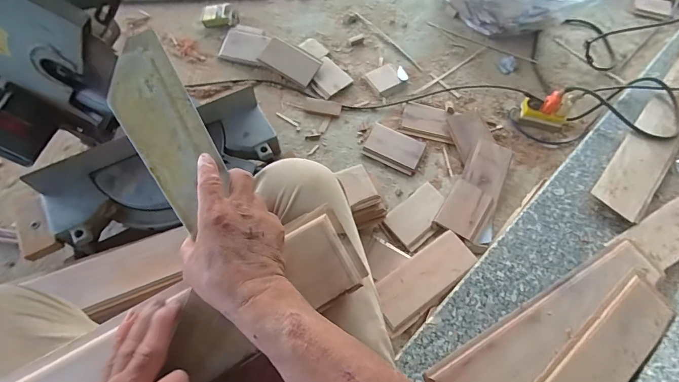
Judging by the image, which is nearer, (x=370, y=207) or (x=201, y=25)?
(x=370, y=207)

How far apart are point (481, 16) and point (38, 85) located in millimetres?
1095

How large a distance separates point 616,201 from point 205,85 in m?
0.961

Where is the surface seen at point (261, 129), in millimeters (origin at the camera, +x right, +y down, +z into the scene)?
(-163, -129, 758)

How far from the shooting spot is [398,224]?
0.799 metres

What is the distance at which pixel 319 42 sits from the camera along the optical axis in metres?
1.035

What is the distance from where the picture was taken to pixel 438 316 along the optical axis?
60.6 cm

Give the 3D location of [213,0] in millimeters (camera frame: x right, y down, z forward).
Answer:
(-371, -561, 1066)

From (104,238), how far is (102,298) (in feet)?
0.483

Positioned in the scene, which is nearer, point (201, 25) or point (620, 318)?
point (620, 318)

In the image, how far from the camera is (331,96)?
0.944 metres

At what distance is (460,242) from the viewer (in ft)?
2.467

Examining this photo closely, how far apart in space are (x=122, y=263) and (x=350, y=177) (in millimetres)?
467

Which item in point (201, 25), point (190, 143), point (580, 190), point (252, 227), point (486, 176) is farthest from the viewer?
point (201, 25)

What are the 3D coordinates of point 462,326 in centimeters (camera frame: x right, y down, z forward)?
(20.3, 22.4, 59.8)

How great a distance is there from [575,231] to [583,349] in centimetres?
21.4

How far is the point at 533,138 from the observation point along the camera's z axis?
3.068 feet

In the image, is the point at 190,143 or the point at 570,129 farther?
the point at 570,129

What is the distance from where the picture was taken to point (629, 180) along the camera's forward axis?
28.40 inches

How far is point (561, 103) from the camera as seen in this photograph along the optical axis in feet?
2.909

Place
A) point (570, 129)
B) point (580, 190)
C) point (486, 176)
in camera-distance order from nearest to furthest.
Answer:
point (580, 190)
point (486, 176)
point (570, 129)

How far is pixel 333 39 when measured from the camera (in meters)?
1.052

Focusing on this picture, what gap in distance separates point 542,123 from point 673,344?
0.576 meters
